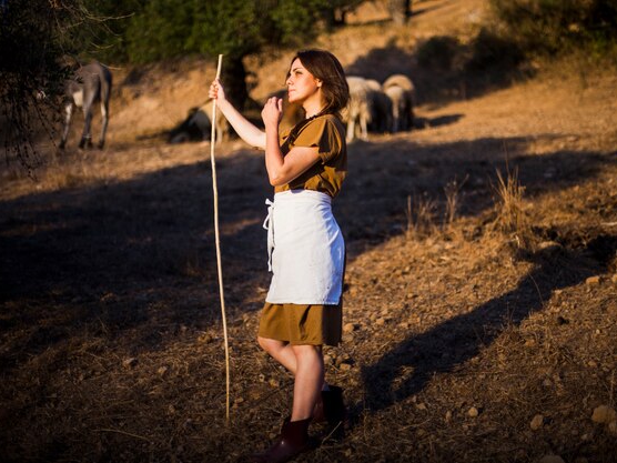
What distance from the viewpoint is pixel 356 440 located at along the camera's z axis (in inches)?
103

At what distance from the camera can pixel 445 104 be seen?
1597cm

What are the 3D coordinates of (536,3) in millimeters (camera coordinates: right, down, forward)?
(6371, -6355, 16100)

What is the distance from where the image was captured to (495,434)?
8.47ft

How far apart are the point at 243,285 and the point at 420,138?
7217 mm

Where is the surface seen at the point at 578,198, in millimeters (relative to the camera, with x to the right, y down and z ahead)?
(2886, -355, 6157)

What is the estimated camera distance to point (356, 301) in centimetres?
440

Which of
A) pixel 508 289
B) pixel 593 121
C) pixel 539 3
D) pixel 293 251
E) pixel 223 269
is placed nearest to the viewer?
pixel 293 251

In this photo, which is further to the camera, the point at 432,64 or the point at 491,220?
the point at 432,64

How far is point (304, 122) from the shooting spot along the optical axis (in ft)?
8.00

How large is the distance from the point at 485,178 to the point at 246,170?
11.9ft

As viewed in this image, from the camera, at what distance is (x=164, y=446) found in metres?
2.59

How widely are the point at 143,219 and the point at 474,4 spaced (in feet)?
63.3

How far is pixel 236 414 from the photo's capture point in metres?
2.84

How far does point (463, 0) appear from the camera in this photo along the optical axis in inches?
982

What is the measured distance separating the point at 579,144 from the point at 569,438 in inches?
280

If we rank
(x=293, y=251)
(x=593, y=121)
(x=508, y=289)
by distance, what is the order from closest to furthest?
(x=293, y=251), (x=508, y=289), (x=593, y=121)

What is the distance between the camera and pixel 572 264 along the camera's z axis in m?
4.47

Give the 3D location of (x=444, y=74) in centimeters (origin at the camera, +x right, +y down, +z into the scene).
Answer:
(426, -490, 1804)

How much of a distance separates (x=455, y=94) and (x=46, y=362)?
50.8 feet

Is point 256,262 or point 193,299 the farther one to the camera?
point 256,262

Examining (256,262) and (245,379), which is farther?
(256,262)

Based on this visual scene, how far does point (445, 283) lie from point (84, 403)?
2.78 m
